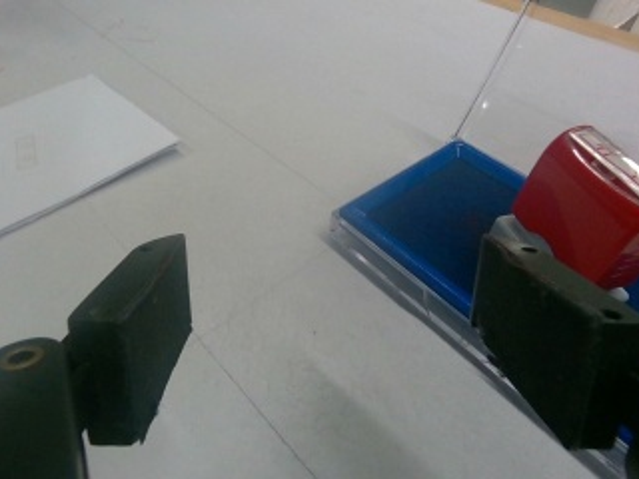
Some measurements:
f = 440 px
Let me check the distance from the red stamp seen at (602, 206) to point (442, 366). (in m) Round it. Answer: 0.07m
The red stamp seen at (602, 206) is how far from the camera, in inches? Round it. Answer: 5in
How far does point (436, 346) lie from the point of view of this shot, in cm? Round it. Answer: 16cm
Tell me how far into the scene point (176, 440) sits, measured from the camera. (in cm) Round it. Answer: 13cm
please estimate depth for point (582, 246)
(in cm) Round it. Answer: 14cm
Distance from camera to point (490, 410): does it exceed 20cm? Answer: nope
